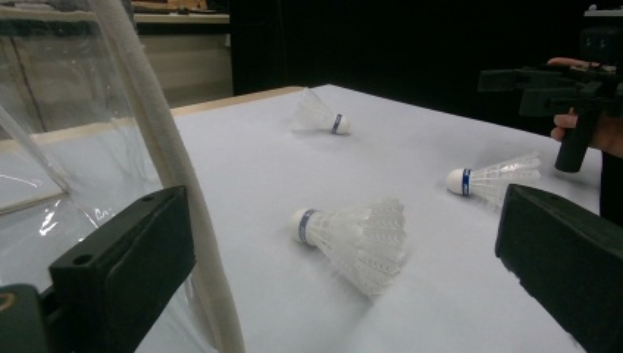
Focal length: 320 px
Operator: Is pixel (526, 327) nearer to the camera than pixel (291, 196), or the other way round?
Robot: pixel (526, 327)
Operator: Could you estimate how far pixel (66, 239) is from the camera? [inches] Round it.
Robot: 9
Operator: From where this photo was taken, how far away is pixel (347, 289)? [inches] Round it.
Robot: 8
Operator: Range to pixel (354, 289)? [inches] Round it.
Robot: 8
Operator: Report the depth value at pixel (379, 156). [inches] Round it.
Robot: 16
